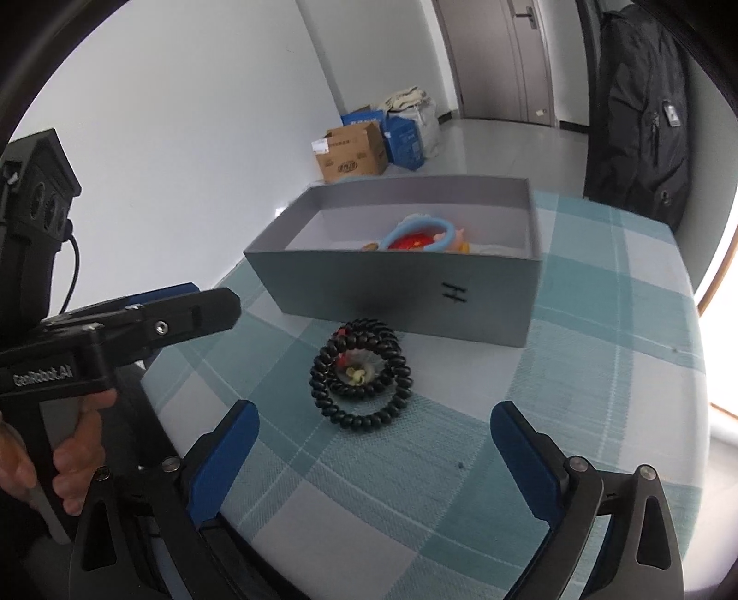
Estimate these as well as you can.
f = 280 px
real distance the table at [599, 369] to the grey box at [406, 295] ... 120 millimeters
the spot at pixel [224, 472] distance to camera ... 72 millimeters
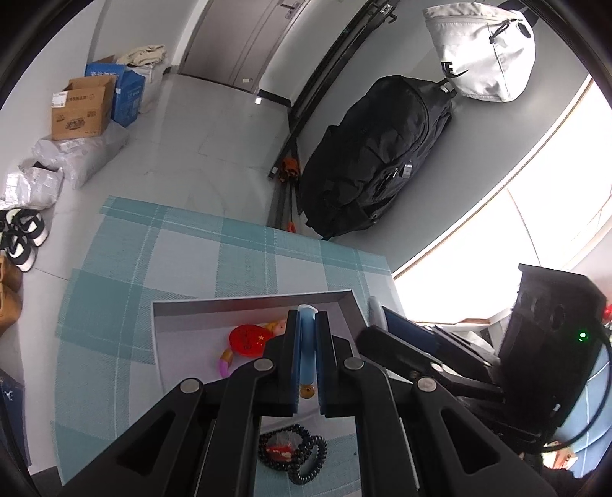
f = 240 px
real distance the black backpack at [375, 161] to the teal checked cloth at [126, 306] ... 462 millimeters
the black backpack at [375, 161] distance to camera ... 424 millimeters
